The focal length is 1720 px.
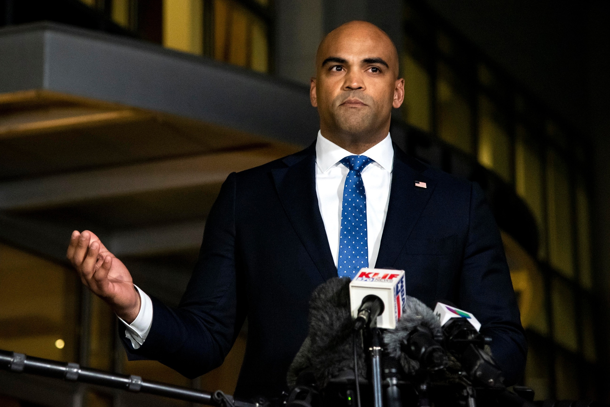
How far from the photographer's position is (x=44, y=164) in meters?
16.9

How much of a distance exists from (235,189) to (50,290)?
45.0 feet

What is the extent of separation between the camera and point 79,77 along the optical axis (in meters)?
13.0

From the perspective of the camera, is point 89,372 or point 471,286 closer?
point 89,372

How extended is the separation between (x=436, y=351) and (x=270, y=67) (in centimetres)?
1788

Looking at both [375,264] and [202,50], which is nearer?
[375,264]

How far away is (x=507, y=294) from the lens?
5031 millimetres

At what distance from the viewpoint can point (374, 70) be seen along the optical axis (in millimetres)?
5414

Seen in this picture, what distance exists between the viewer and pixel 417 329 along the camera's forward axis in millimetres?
3705

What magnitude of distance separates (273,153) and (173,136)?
1119mm

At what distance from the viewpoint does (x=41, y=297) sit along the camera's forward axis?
1867 centimetres

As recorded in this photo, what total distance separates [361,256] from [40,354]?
1375cm

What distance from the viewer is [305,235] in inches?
201

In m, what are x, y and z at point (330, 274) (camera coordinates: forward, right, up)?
(4.94, 0.07, -0.20)

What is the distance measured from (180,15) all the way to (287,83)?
4000mm

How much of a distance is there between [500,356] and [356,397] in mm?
853

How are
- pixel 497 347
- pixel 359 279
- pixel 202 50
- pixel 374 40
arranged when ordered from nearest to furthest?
1. pixel 359 279
2. pixel 497 347
3. pixel 374 40
4. pixel 202 50

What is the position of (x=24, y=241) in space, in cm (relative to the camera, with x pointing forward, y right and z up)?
(1856, -302, -41)

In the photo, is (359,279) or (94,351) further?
(94,351)

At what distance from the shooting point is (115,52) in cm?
1332

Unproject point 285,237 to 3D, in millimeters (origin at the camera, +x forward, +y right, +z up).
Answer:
(5207, -59, -102)

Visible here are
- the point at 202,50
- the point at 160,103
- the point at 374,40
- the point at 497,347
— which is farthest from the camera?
the point at 202,50

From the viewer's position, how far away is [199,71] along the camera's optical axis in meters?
14.1
